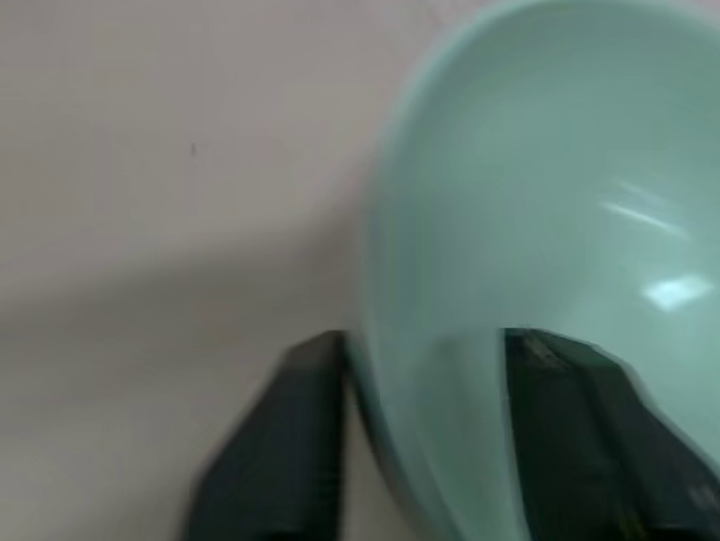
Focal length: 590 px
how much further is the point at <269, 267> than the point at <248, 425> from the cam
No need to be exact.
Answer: Around 0.06 m.
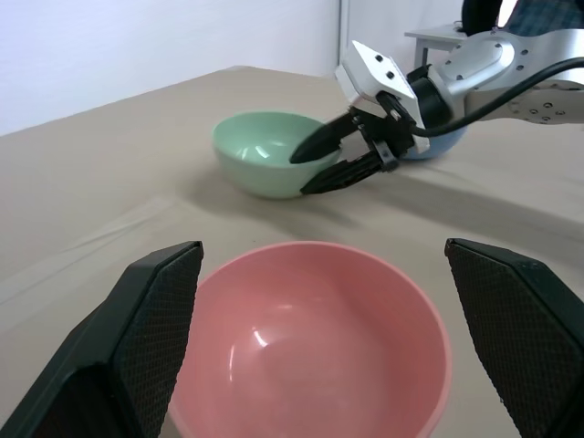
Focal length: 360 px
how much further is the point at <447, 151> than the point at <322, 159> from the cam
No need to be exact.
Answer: Around 0.11 m.
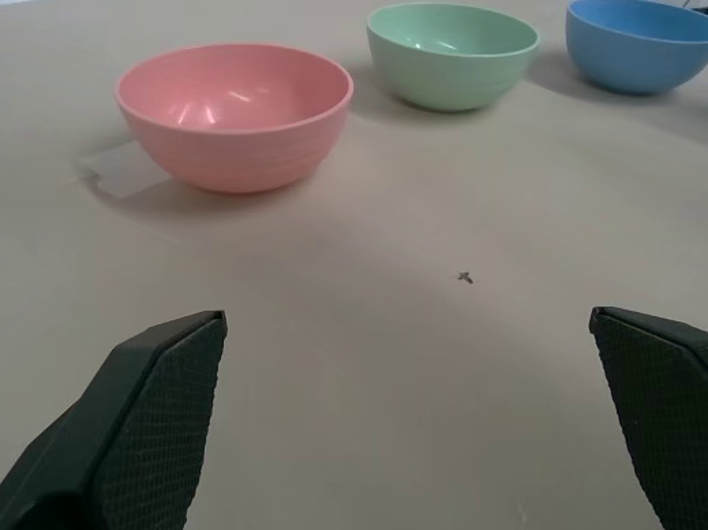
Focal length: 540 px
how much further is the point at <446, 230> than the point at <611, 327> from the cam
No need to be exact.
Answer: Around 0.19 m.
